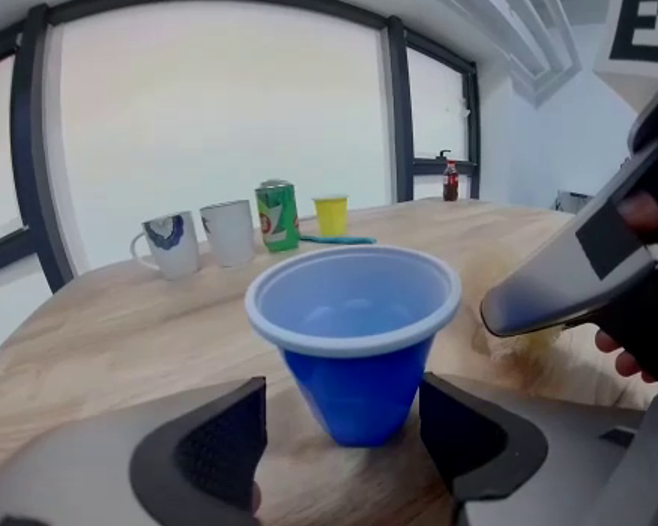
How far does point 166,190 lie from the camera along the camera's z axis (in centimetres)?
74.8

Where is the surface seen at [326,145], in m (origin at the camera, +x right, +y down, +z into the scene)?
(-0.016, -0.569, 1.025)

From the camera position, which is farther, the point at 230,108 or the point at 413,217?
the point at 230,108

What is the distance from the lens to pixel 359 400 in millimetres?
62

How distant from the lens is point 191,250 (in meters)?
0.321

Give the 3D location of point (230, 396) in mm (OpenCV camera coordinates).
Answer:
(-34, 45, 68)

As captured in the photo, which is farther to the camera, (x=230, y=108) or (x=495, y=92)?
(x=495, y=92)

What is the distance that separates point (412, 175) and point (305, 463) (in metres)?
1.391

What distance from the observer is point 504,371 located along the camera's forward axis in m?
0.107

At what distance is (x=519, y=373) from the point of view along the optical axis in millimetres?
102

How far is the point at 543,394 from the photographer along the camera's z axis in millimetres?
88

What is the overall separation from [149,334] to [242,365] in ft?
0.405

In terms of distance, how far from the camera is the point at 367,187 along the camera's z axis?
1.208 meters

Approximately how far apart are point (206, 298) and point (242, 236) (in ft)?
0.394

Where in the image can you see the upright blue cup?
(355,338)

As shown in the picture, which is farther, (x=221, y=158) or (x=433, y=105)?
(x=433, y=105)

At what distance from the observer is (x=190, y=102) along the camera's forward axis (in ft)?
2.290

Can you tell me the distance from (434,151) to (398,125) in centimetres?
41.5
